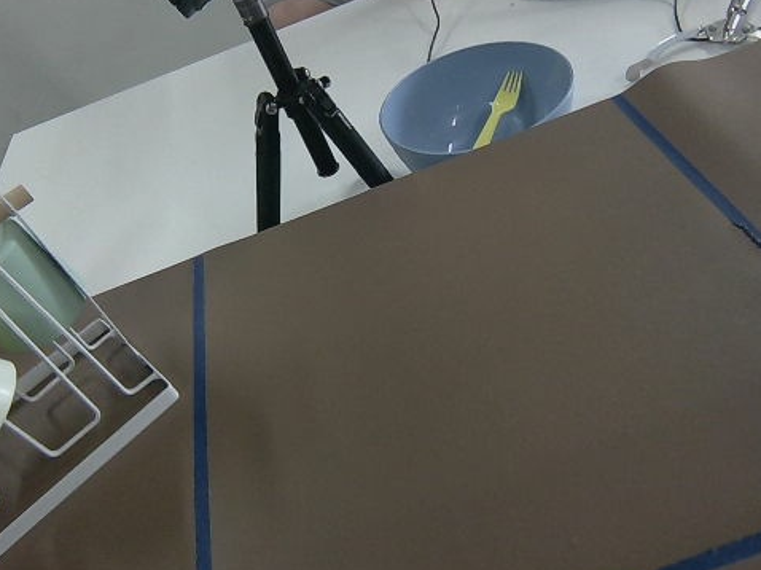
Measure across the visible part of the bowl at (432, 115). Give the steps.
True size ≈ 19.4 cm
Edges: (382, 130), (569, 62)
Size in the image = √((569 − 382)² + (130 − 62)²) = 199 px
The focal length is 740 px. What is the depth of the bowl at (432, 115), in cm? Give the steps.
Depth = focal length × true size ÷ size in the image = 740 × 19.4 ÷ 199 = 72.1 cm
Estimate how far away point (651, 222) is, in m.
0.528
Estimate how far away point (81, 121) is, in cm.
119.4
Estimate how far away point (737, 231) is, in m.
0.497
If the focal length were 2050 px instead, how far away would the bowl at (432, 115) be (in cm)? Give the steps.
Depth = focal length × true size ÷ size in the image = 2050 × 19.4 ÷ 199 = 199.8 cm
